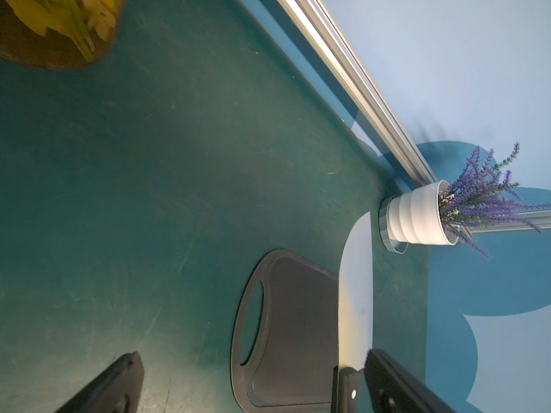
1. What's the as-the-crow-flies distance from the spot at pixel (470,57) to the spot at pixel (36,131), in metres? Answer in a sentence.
Between the spot at pixel (470,57) and the spot at pixel (36,131), the distance is 0.529 metres.
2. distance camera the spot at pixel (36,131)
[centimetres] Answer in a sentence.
Relative to the camera, the spot at pixel (36,131) sits at a depth of 16.8 centimetres.
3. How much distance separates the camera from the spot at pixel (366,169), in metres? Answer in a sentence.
The spot at pixel (366,169) sits 0.526 metres from the camera.
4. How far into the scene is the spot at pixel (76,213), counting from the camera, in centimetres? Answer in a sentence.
Along the camera's viewing axis, the spot at pixel (76,213) is 17.9 centimetres out.
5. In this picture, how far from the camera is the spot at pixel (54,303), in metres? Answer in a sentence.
From the lens, the spot at pixel (54,303) is about 0.163 metres away.
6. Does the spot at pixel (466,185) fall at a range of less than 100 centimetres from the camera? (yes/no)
Yes
